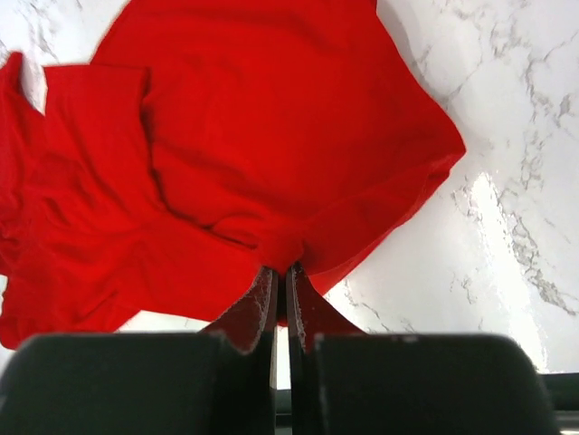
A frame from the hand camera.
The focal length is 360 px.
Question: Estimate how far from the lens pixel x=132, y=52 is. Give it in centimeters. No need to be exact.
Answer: 35 cm.

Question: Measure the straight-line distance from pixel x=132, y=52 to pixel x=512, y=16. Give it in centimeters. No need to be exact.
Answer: 32 cm.

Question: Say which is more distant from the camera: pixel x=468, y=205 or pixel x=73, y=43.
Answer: Pixel x=73, y=43.

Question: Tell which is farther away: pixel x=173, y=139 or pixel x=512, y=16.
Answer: Pixel x=173, y=139.

